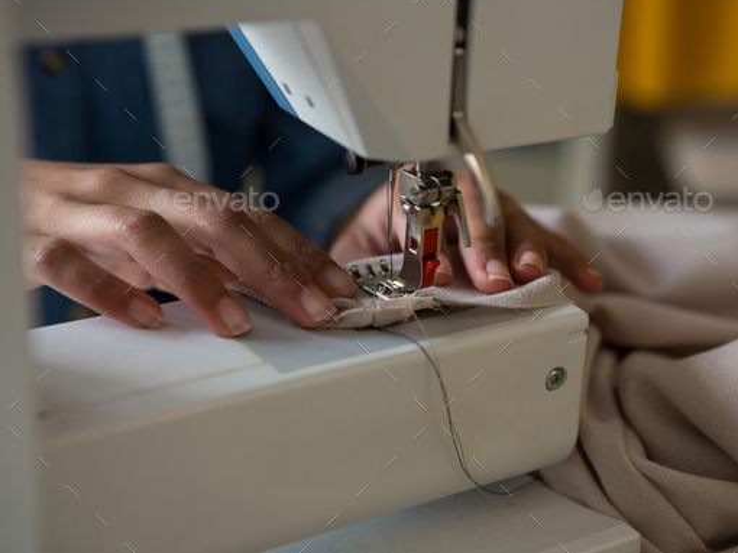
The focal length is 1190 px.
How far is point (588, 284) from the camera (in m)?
0.46
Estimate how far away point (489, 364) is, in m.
0.38
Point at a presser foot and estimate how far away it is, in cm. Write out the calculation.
Position in the image: (379, 281)
Edge pixels: (350, 271), (413, 291)
Apparent size = √((413 - 350)² + (291 - 271)²) = 66 px
Real size ≈ 2.2 cm
Distance from the camera = focal length · real size / apparent size = 1190 · 2.2 / 66 = 39.7 cm
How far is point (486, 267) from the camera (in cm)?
41.1
